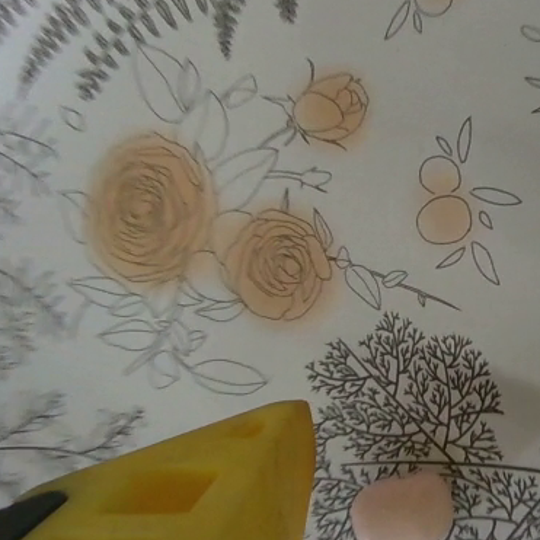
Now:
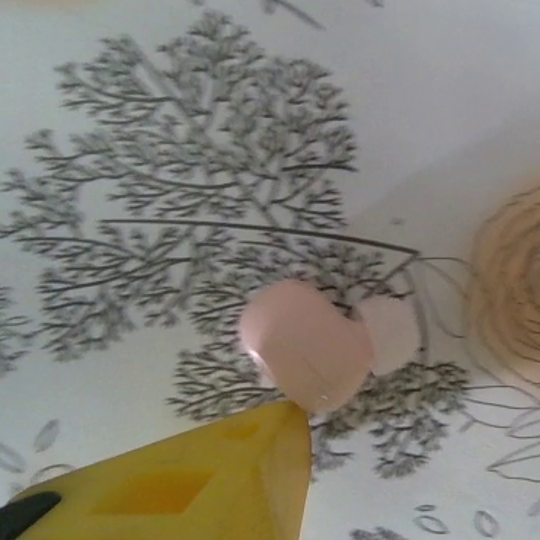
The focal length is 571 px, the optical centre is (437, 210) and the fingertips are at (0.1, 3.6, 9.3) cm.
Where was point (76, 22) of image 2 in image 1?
[312, 335]
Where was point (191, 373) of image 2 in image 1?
out of view
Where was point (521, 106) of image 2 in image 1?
out of view
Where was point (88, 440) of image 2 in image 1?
out of view
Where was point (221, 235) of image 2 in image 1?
[416, 470]
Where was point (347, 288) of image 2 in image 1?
[512, 508]
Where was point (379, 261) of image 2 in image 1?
[534, 483]
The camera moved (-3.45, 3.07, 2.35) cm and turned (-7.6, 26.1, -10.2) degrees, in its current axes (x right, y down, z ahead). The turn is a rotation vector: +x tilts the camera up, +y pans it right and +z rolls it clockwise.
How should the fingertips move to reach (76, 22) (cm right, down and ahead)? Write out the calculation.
Match in image 1: (312, 335)
Lens distortion: small
Corrected for the turn = (312, 335) rotated by (7.6, -26.1, 10.2) degrees = (-29, 221)
Shift in y = 221 - 22 = 199 px
Pixels from centre = 221 - 210 = 11 px
Depth = (focal length × move down - pixels from centre × move ahead) / shift = (571 × 3.07 - 11 × 2.35) / 199 = (1752.97 - 25.85) / 199 = 1727.12 / 199 = 8.7 cm
Right of the camera = (x - centre x) × depth / focal length = (76 - 437) × 8.7 / 571 = -5.5 cm
Down from the camera = (y - centre y) × depth / focal length = (22 - 210) × 8.7 / 571 = -2.9 cm
Offset = (right, down, depth) - fingertips = (-5.5, -2.9, 8.7) - (0.1, 3.6, 9.3) = (-5.6, -6.5, -0.6) cm
Between the fingers? no
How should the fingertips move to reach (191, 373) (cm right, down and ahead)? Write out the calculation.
Match in image 1: out of view, so can't triangulate
Depth ≈ 9.2 cm
Right of the camera = (x - centre x) × depth / focal length = (191 - 437) × 9.2 / 571 = -4.0 cm
Down from the camera = (y - centre y) × depth / focal length = (373 - 210) × 9.2 / 571 = 2.6 cm
Offset = (right, down, depth) - fingertips = (-4.0, 2.6, 9.2) - (0.1, 3.6, 9.3) = (-4.1, -1.0, -0.1) cm
Between the fingers? maybe
